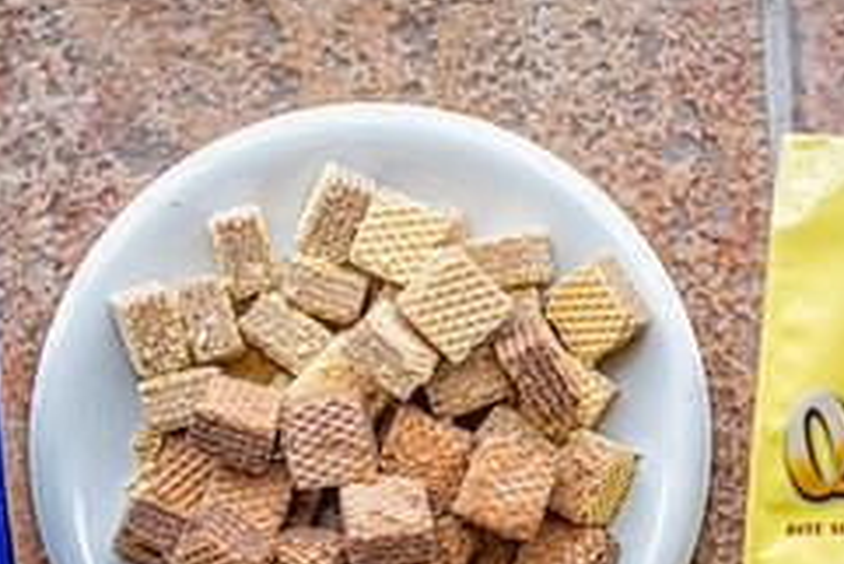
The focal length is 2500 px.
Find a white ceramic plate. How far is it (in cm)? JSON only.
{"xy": [113, 415], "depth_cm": 69.6}
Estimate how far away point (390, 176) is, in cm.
69.3
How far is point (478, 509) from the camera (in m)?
0.675
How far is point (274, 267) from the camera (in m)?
0.691
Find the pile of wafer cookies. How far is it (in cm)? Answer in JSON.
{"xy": [379, 453], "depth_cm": 69.0}
